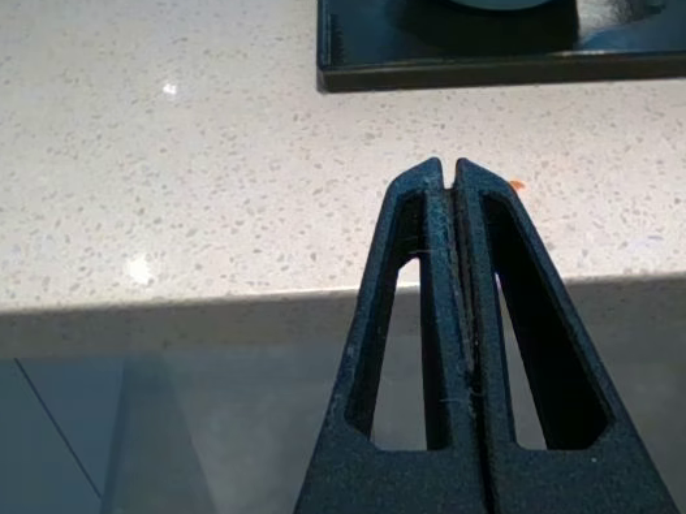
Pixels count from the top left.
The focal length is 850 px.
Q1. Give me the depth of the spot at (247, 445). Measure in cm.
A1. I'd estimate 121.9 centimetres.

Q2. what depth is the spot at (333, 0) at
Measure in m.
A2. Estimated at 0.510 metres.

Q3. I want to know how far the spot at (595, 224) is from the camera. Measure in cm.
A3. Depth: 39.3 centimetres.

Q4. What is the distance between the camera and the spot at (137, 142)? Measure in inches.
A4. Estimated at 17.4 inches.

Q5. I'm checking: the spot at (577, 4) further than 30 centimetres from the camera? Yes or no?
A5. Yes.

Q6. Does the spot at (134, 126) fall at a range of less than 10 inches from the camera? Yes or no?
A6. No.

